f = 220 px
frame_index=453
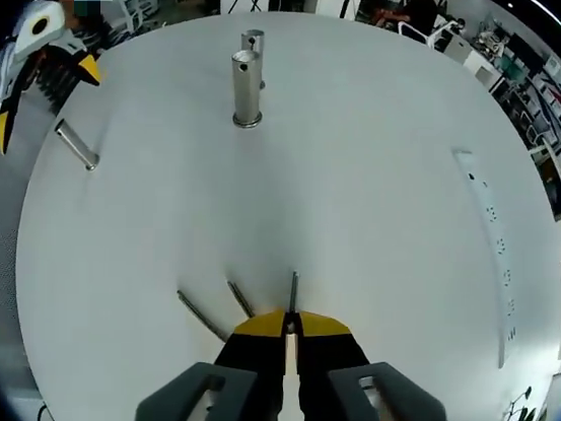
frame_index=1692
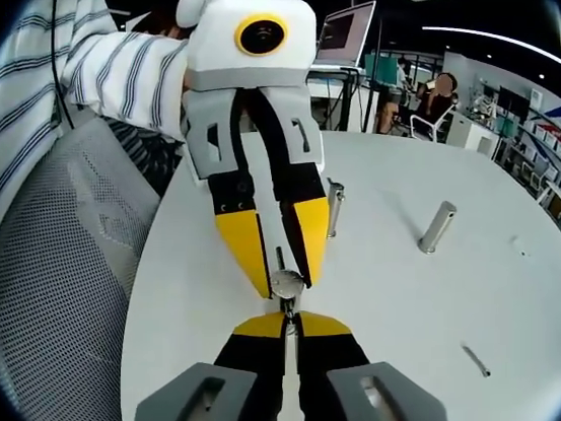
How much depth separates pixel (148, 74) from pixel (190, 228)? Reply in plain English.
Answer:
Subtracting the depth of pixel (148, 74) from that of pixel (190, 228) gives 9.5 cm.
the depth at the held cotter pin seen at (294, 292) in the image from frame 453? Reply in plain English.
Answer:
From where the picture was taken, the held cotter pin seen at (294, 292) in the image from frame 453 is about 12.4 cm away.
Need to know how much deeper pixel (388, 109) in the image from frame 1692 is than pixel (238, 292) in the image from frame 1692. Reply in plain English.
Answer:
Taking pixel (238, 292) in the image from frame 1692 as the reference, pixel (388, 109) in the image from frame 1692 is farther away by 174.1 cm.
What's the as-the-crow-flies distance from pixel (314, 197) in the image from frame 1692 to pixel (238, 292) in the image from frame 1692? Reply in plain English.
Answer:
Pixel (314, 197) in the image from frame 1692 and pixel (238, 292) in the image from frame 1692 sit about 11.3 cm from each other.
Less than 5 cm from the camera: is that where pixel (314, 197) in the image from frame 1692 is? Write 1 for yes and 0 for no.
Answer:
0
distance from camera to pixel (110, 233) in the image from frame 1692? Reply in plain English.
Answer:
The depth of pixel (110, 233) in the image from frame 1692 is 18.6 cm.
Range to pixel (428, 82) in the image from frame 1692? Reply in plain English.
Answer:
The camera is separated from pixel (428, 82) in the image from frame 1692 by 163.9 cm.
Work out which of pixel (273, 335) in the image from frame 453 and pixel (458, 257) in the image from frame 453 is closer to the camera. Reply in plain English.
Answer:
For pixel (273, 335) in the image from frame 453 versus pixel (458, 257) in the image from frame 453, closer to the camera is pixel (273, 335) in the image from frame 453.
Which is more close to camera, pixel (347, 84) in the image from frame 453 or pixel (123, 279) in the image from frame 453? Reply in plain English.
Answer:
Comparing pixel (347, 84) in the image from frame 453 and pixel (123, 279) in the image from frame 453, the smaller distance from the camera belongs to pixel (123, 279) in the image from frame 453.
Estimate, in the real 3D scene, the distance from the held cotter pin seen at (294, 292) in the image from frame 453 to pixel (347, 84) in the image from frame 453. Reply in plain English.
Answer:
The held cotter pin seen at (294, 292) in the image from frame 453 and pixel (347, 84) in the image from frame 453 are 22.7 cm apart.
